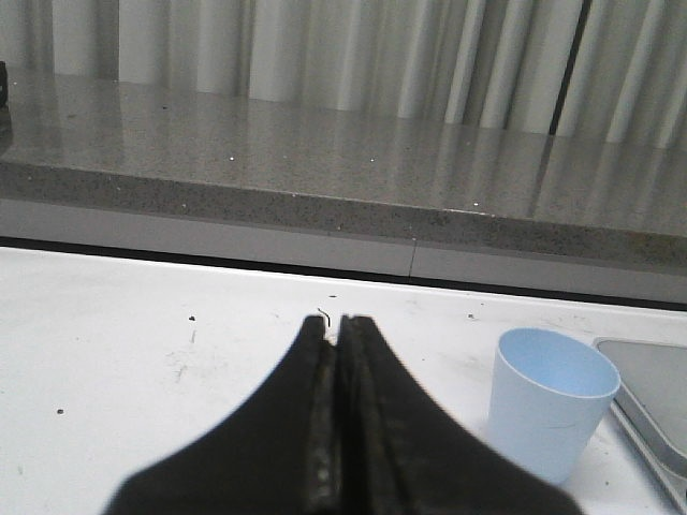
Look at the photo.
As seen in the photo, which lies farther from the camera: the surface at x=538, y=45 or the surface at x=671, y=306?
surface at x=538, y=45
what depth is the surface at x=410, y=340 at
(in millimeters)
496
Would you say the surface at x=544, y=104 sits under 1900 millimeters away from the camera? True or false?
True.
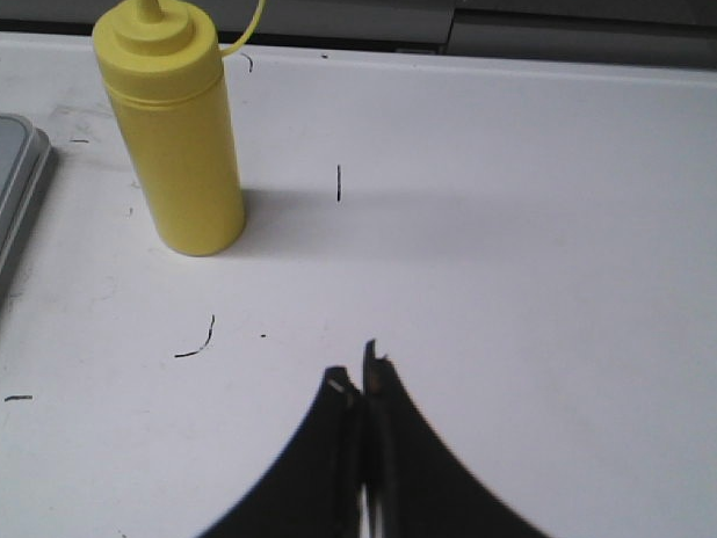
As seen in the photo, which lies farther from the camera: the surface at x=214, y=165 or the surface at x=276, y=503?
surface at x=214, y=165
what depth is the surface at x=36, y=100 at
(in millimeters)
469
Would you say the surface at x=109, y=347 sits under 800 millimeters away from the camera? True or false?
True.
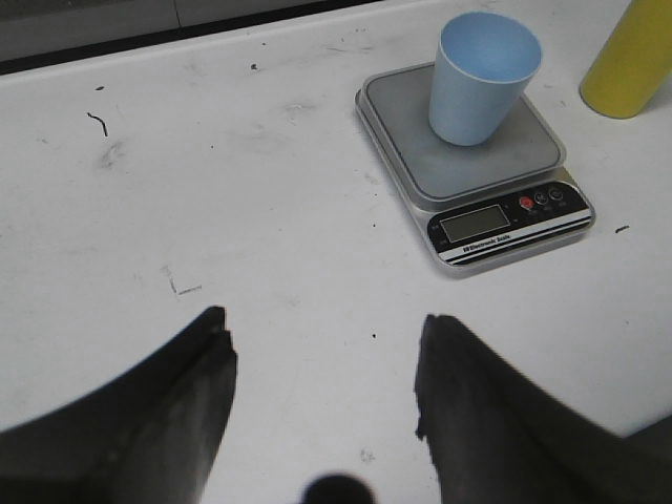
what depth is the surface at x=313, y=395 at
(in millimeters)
355
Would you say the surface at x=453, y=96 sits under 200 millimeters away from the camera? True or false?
False.
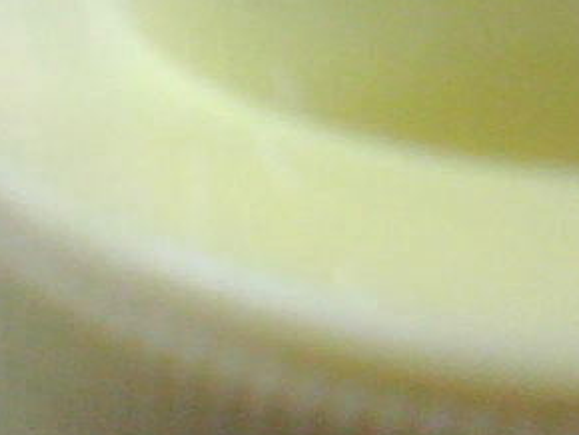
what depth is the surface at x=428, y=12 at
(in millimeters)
130
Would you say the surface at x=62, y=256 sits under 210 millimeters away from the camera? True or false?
True.
